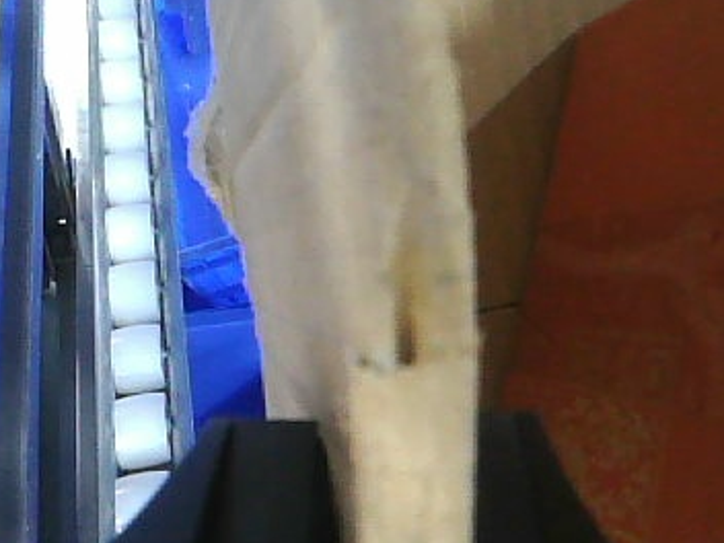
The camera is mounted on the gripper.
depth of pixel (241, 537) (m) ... 0.090
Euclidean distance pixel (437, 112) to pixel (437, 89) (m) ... 0.002
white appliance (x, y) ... not in the image
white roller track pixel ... (126, 214)
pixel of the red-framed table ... no red-framed table visible
